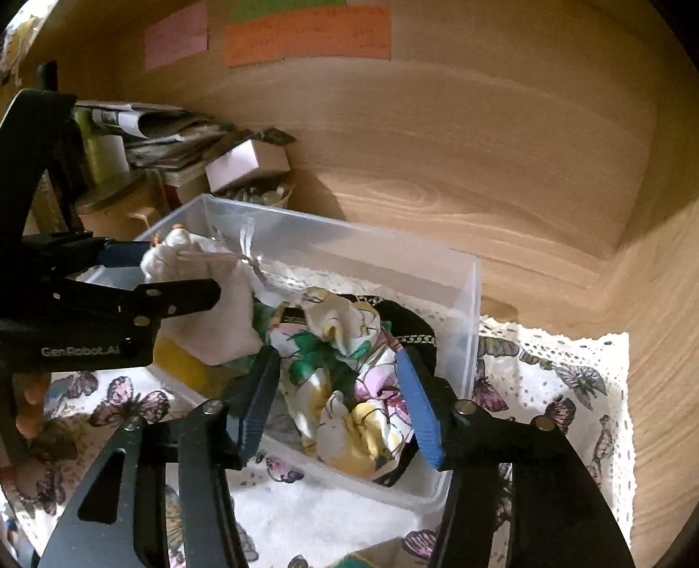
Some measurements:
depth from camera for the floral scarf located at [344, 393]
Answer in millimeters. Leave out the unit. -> 115
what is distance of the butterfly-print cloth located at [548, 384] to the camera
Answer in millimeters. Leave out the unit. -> 176
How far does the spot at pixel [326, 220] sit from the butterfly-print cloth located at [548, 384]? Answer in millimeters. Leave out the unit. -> 225
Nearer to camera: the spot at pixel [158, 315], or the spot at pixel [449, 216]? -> spot at pixel [158, 315]
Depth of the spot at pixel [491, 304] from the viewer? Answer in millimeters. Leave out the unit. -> 250
